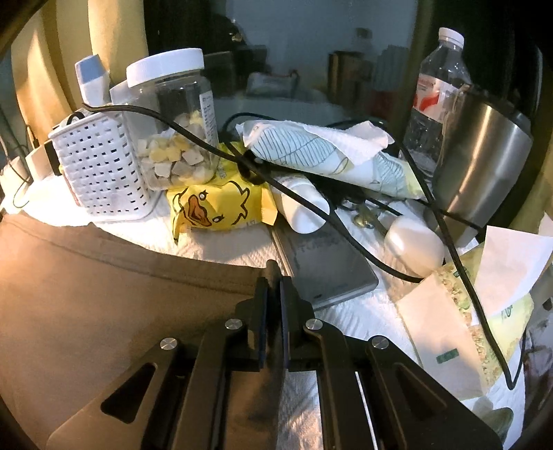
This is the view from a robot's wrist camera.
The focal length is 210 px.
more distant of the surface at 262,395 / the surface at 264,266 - The surface at 264,266
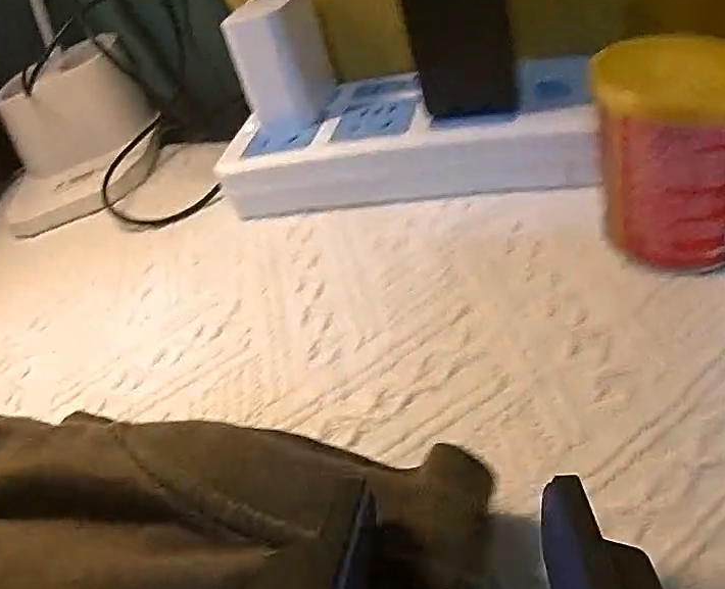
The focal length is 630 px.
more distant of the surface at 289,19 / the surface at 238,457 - The surface at 289,19
